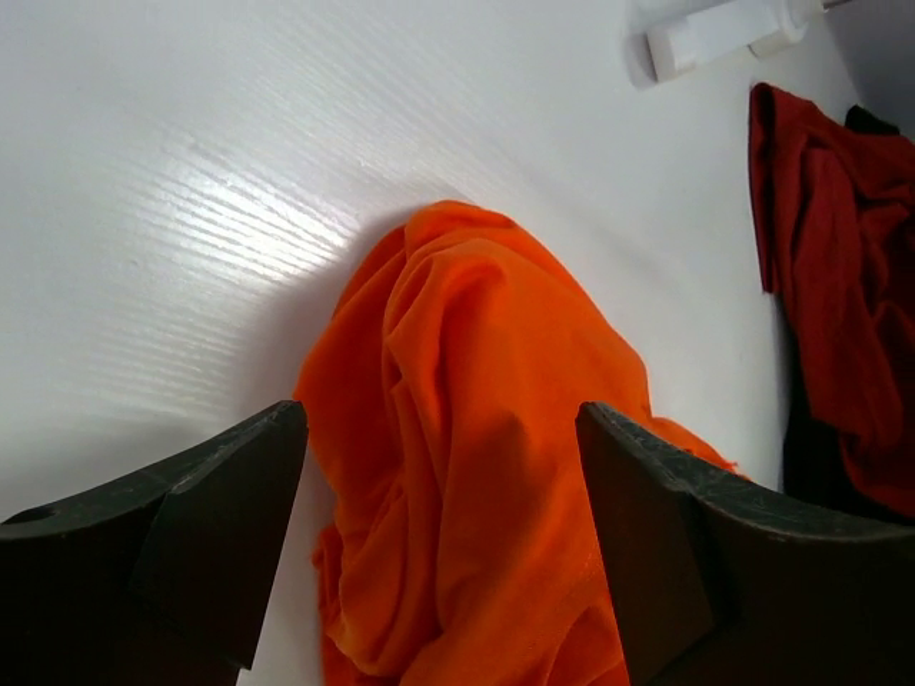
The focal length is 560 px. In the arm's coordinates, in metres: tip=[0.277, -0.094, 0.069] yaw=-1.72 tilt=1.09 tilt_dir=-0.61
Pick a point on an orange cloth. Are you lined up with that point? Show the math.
Orange cloth: at (449, 375)
Spot straight below the gripper: (439, 411)
Offset right in the picture ≈ -0.001 m
Offset up in the picture ≈ 0.010 m
Picture right, in the arm's axes = (cos(yaw), sin(yaw)) = (cos(-1.72), sin(-1.72)) = (-0.149, -0.989)
Picture up, in the arm's axes = (-sin(yaw), cos(yaw)) = (0.989, -0.149)
Move = offset right · picture right + offset up · picture up = -0.001 · (-0.149, -0.989) + 0.010 · (0.989, -0.149) = (0.010, -0.001) m
Goal = tip + move = (0.277, -0.094) + (0.010, -0.001) = (0.287, -0.095) m
Length of the move = √(0.010² + (-0.001)²) = 0.010 m
Lined up (within 0.02 m)? 0.010 < 0.02, so yes
